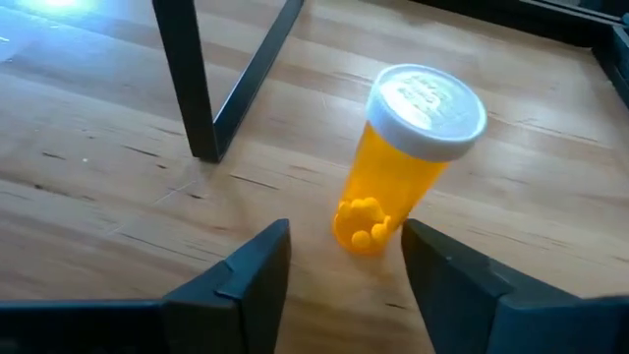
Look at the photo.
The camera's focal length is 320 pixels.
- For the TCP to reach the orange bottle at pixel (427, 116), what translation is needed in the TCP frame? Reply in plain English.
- Measured from the fingertips in the gripper frame, the orange bottle at pixel (427, 116) lies 0.5 inches to the right, 1.7 inches up and 1.2 inches back.
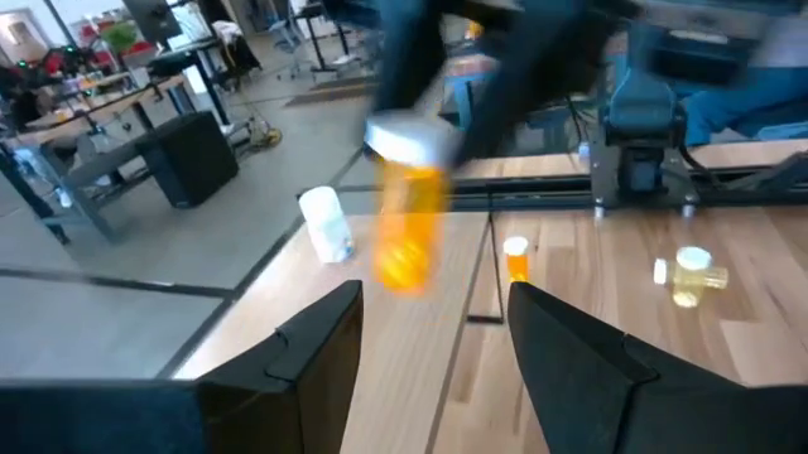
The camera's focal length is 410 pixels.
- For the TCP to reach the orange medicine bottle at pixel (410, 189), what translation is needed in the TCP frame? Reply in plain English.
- Measured from the fingertips in the gripper frame, the orange medicine bottle at pixel (410, 189) lies 0.4 inches to the left, 1.0 inches up and 0.7 inches forward.
